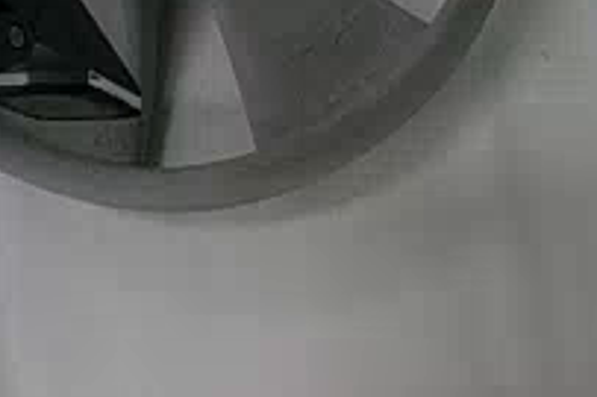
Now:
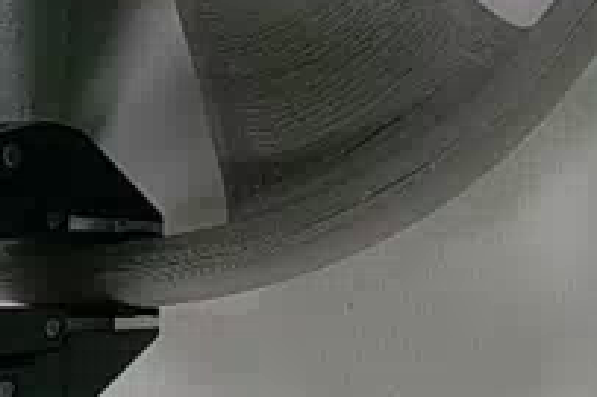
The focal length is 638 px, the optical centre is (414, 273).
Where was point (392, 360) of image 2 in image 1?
[365, 244]
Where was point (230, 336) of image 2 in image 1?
[260, 230]
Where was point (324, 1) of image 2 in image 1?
[313, 10]
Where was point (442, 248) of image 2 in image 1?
[397, 169]
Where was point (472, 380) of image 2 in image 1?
[418, 257]
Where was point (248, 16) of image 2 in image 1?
[267, 20]
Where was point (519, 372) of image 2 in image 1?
[449, 251]
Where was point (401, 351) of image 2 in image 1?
[371, 238]
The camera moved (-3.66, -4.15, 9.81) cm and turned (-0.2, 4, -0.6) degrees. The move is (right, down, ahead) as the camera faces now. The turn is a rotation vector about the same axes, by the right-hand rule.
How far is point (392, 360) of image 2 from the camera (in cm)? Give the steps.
Match in image 1: (365, 244)
Lens distortion: small
Corrected for the turn = (365, 244) rotated by (0.2, -4, 0.6) degrees = (320, 241)
Parallax in y = 241 - 360 = -119 px
Pixels from centre = 241 - 273 = -32 px
Depth = (focal length * move down - pixels from centre * move ahead) / parallax = (638 * (-4.15) - (-32) * 9.81) / (-119) = (-2647.7 - (-313.92)) / (-119) = -2333.78 / (-119) = 19.6 cm
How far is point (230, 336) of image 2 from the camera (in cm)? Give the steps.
Match in image 1: (260, 230)
Lens distortion: small
Corrected for the turn = (260, 230) rotated by (0.2, -4, 0.6) degrees = (212, 225)
Parallax in y = 225 - 336 = -111 px
Pixels from centre = 225 - 273 = -48 px
Depth = (focal length * move down - pixels from centre * move ahead) / parallax = (638 * (-4.15) - (-48) * 9.81) / (-111) = (-2647.7 - (-470.88)) / (-111) = -2176.82 / (-111) = 19.6 cm
